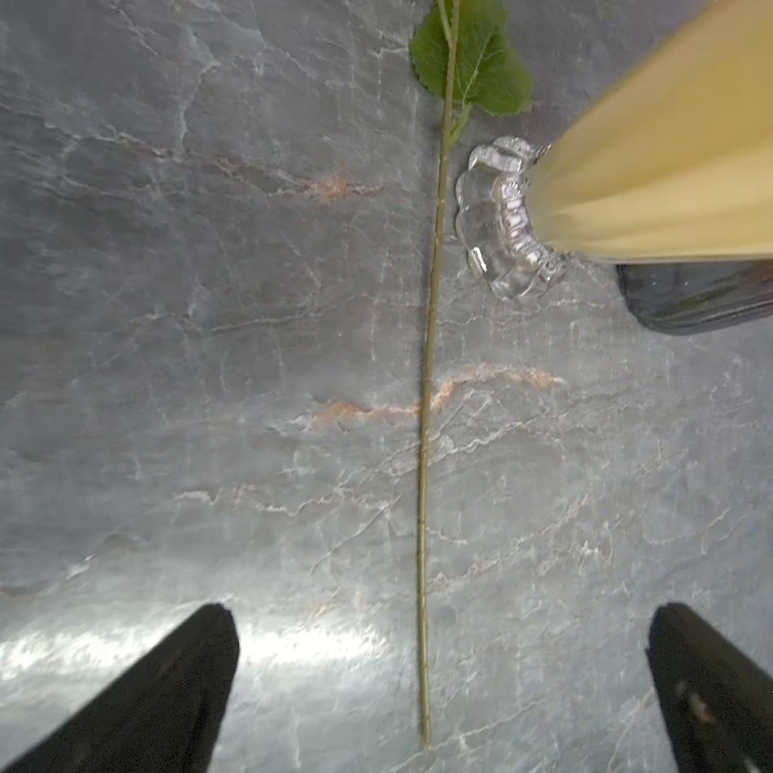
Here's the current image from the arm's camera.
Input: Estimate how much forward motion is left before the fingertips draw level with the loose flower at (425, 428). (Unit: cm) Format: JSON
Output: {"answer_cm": 13.4}
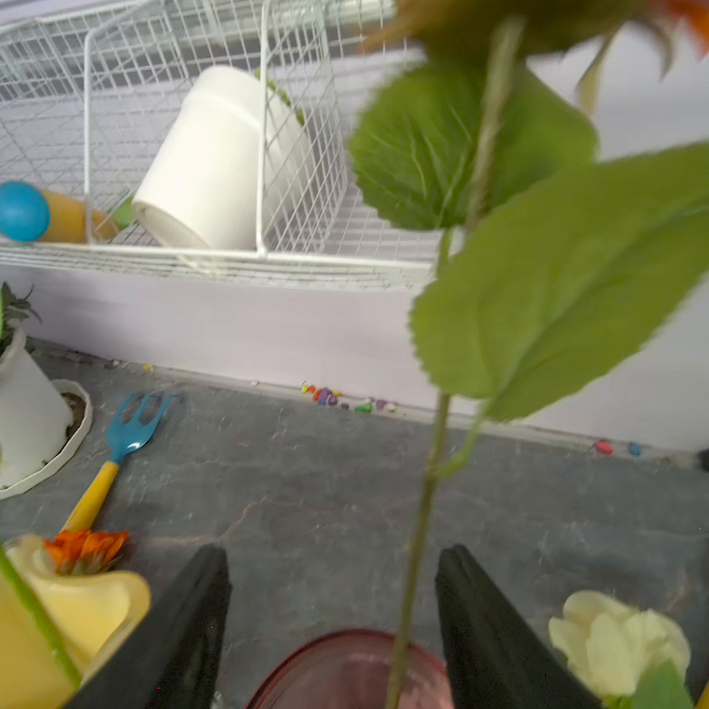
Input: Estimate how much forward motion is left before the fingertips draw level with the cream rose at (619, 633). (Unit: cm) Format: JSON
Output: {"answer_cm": 10.9}
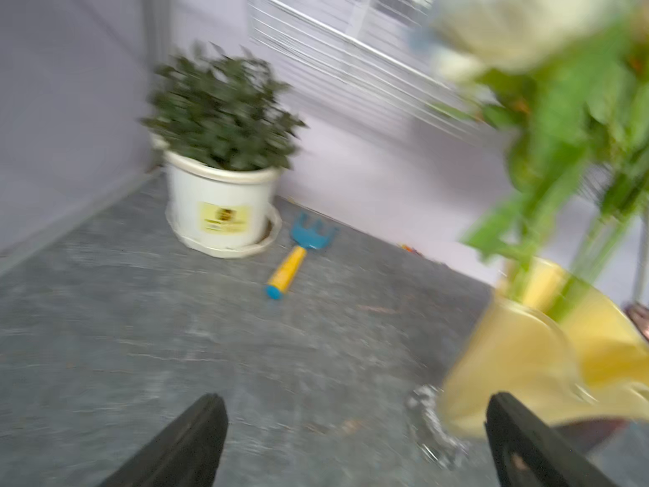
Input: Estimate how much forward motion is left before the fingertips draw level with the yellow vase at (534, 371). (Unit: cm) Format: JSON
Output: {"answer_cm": 9.5}
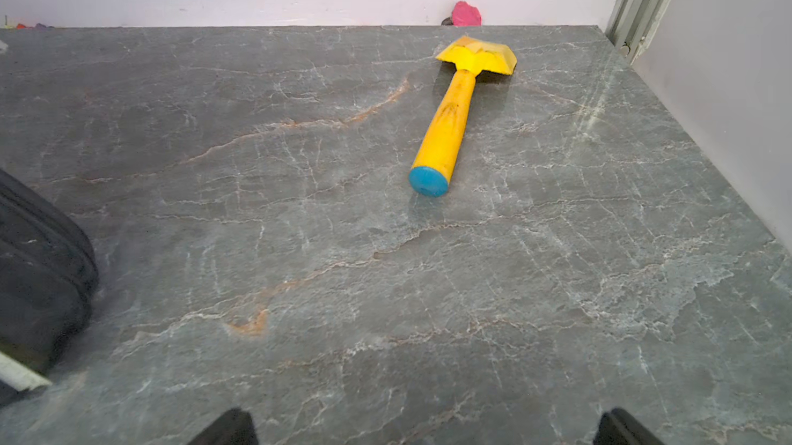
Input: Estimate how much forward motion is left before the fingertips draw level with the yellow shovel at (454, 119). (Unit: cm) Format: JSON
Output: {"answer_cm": 18.4}
